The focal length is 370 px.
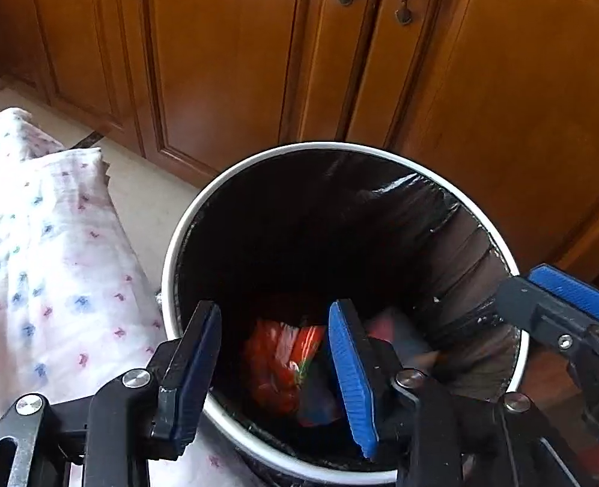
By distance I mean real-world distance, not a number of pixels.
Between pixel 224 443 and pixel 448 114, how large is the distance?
41.2 cm

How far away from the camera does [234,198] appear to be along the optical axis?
211mm

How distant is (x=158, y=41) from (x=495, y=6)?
520 mm

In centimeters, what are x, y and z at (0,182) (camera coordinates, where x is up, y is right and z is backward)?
(4.1, -21.8, -20.4)

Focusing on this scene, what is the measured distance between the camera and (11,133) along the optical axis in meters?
0.32

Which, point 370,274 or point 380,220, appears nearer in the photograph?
point 380,220

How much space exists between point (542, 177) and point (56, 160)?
1.689ft

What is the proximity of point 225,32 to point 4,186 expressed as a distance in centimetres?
38.4

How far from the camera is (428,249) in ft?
0.84

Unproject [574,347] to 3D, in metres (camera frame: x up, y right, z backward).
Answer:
(-0.036, 0.092, -0.095)

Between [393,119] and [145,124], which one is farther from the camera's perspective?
[145,124]

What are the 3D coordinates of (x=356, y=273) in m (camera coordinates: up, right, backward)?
(-0.025, 0.047, -0.303)

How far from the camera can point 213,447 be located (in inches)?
5.84

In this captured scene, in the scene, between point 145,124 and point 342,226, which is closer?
point 342,226

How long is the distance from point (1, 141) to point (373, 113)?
46.3 cm

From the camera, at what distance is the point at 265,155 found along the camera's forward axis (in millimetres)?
217

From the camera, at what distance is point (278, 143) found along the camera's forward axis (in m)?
0.57

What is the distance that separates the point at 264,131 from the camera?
0.57 metres

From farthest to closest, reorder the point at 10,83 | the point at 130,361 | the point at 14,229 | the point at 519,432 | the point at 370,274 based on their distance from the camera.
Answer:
the point at 10,83 → the point at 370,274 → the point at 14,229 → the point at 130,361 → the point at 519,432

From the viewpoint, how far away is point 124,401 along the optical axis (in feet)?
0.22

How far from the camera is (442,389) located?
0.07m

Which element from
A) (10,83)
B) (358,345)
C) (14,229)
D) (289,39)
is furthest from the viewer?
(10,83)

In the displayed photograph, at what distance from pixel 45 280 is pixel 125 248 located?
0.204 feet
